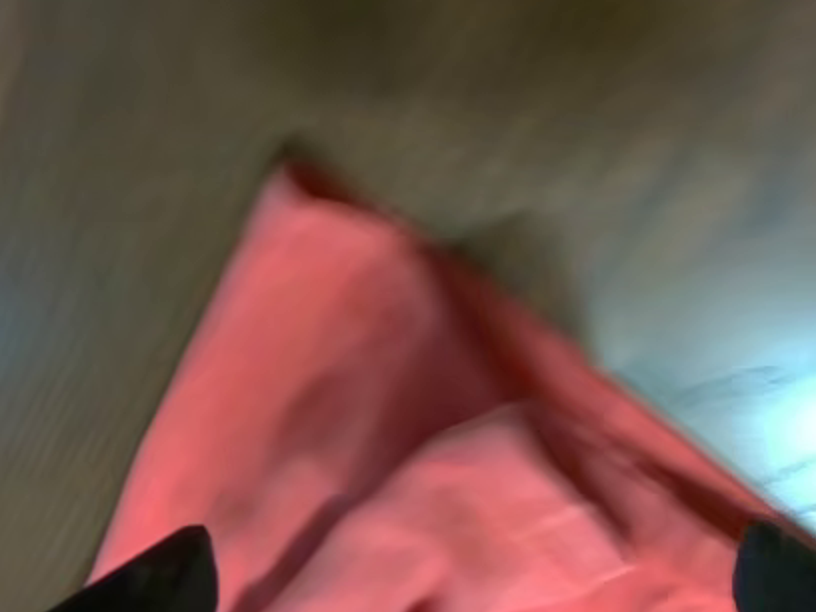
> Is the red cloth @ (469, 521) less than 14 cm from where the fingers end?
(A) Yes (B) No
(A) Yes
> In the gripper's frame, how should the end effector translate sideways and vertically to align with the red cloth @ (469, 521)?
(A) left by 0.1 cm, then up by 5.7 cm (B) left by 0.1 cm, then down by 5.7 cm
(B) left by 0.1 cm, then down by 5.7 cm
